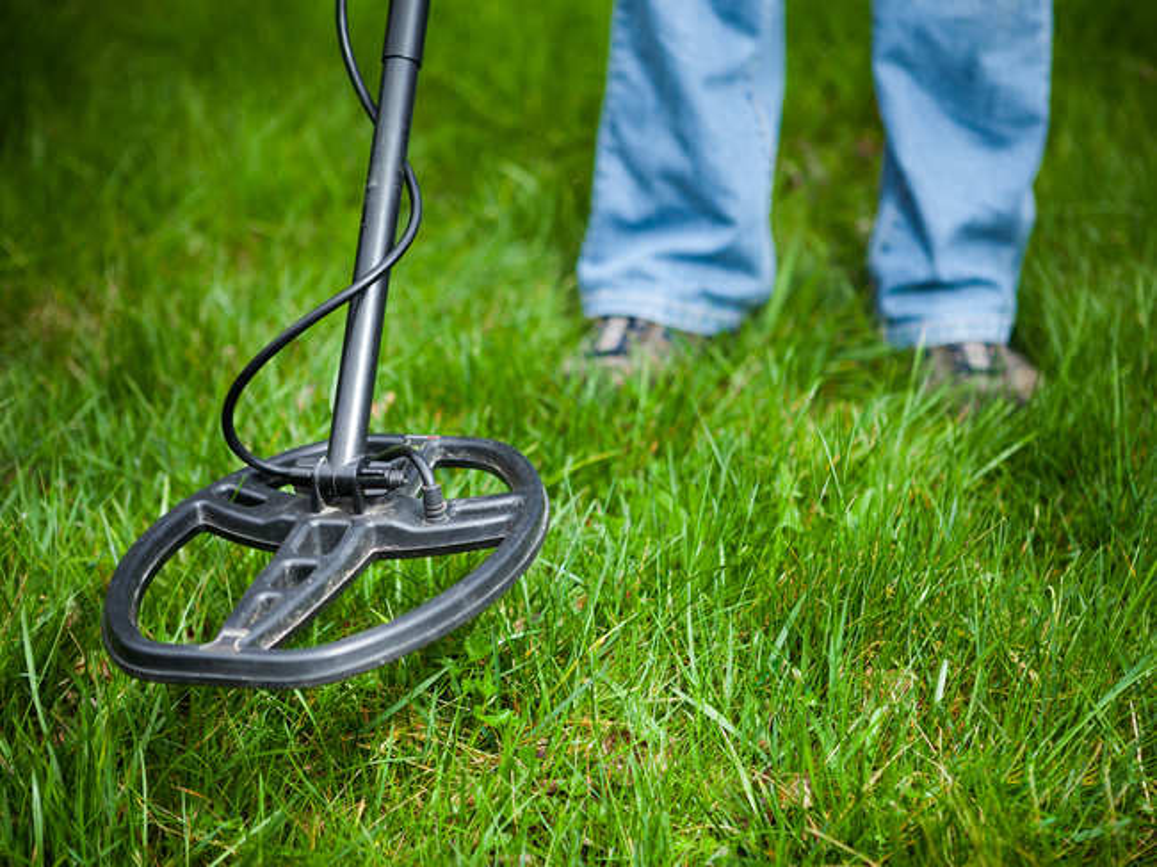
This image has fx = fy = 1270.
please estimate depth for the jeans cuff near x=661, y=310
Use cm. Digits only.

143

